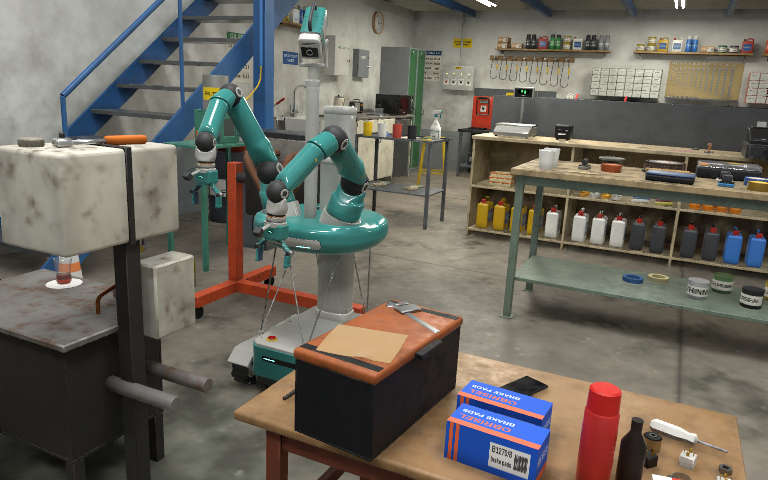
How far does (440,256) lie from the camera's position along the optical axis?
473.1 cm

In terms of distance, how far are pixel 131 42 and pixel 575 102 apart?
145.97 inches

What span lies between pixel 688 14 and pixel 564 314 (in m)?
6.31

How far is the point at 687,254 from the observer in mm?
4732

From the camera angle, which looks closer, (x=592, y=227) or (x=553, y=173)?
(x=553, y=173)

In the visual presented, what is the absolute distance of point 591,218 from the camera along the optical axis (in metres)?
5.44

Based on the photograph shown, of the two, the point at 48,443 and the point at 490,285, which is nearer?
the point at 48,443

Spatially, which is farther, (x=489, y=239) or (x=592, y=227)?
(x=489, y=239)

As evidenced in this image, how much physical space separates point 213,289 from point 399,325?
2118 mm

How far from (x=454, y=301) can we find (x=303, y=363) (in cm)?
251.4

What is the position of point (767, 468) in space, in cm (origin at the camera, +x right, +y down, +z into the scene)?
(135.2, 80.6, 217.5)

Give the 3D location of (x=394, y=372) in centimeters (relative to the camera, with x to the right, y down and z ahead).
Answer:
(2.2, 27.3, 127.0)

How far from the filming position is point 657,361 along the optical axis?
9.916 feet

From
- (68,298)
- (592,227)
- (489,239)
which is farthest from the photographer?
(489,239)

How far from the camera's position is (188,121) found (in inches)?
172.59

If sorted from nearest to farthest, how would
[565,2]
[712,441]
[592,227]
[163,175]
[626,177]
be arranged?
[712,441], [163,175], [626,177], [592,227], [565,2]

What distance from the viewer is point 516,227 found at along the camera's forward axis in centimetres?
338.8

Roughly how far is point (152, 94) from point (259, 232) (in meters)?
3.88

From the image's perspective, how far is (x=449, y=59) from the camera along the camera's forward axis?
955.0 centimetres

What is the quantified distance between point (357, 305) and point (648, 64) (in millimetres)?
6929

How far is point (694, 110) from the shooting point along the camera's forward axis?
4952 mm

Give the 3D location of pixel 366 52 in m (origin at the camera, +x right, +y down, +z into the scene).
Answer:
(-0.234, -2.507, 8.249)

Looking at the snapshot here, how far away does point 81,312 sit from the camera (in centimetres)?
181.6
